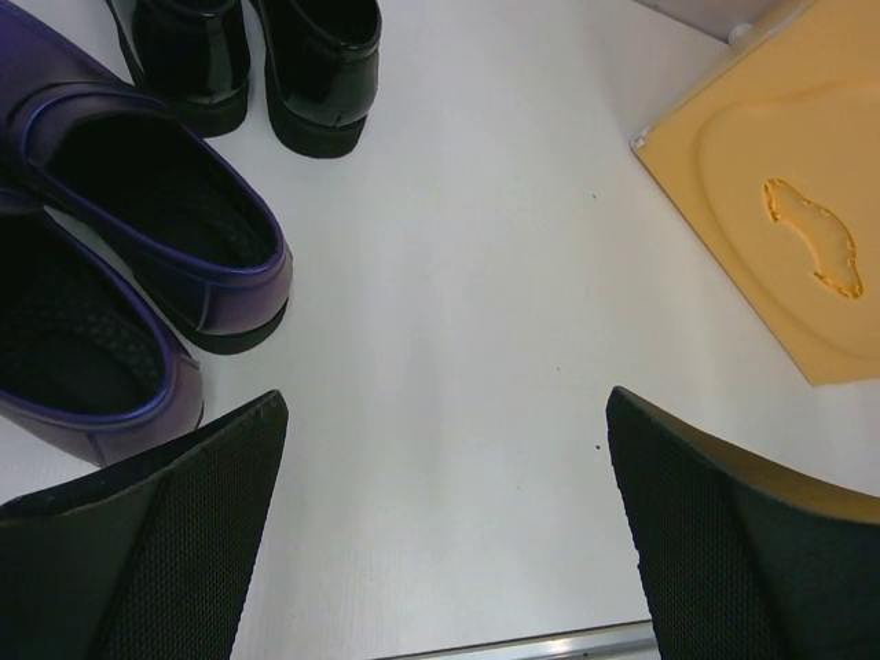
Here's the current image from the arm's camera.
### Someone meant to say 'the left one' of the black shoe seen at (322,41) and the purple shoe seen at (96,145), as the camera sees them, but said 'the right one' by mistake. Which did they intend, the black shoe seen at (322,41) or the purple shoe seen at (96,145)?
The purple shoe

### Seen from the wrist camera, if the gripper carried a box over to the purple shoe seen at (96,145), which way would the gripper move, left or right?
Left

